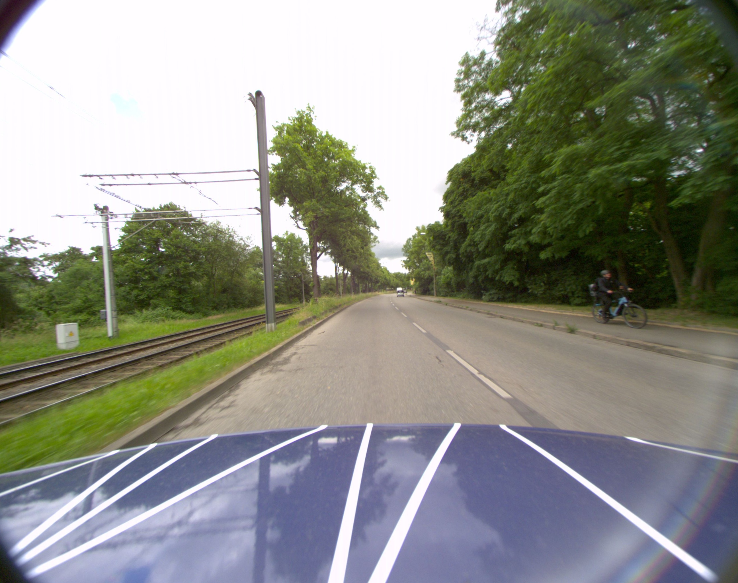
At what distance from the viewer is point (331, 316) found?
643 inches

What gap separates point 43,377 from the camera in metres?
8.66

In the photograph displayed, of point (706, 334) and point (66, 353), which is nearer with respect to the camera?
point (706, 334)

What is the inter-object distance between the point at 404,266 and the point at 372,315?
148 feet

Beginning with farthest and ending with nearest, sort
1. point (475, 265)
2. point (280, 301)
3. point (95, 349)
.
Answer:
point (280, 301)
point (475, 265)
point (95, 349)

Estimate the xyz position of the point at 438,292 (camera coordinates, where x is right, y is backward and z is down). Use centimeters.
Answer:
(1182, -4476, -35)

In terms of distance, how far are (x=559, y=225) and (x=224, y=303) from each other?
32.0 metres

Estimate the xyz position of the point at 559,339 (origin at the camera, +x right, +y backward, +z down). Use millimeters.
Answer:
(6128, -8406, 1456)

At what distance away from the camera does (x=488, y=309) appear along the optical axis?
18.3m

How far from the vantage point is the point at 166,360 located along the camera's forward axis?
31.6 ft

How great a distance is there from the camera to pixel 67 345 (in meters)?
12.0

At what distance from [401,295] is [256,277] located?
36859 mm

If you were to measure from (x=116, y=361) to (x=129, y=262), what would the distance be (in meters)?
16.0

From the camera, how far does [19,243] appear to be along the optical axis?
13.7 m

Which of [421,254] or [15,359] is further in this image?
[421,254]

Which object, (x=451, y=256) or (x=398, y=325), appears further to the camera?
(x=451, y=256)

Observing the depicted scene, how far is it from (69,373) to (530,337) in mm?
15628

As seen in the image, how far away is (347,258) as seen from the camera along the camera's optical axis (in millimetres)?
26890

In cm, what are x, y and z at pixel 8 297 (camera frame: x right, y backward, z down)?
(-1881, -1345, 14)

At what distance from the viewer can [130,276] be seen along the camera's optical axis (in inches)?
853

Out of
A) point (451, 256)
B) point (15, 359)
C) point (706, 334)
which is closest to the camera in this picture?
point (706, 334)

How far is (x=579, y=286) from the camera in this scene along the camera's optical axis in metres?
13.6

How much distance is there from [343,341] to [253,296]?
1281 inches
